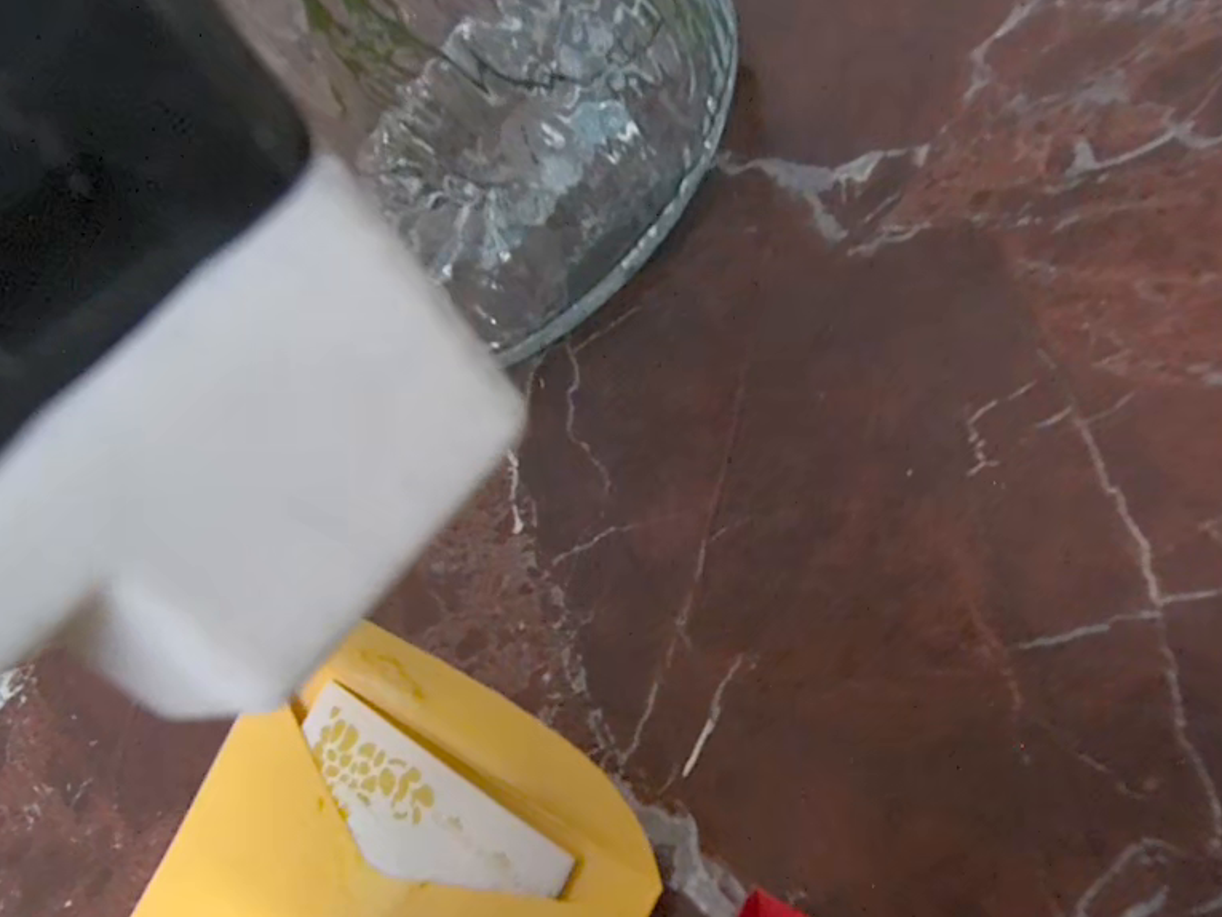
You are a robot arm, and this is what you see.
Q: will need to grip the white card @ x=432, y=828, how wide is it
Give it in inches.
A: About 0.9 inches
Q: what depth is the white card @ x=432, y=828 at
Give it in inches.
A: About 7.5 inches
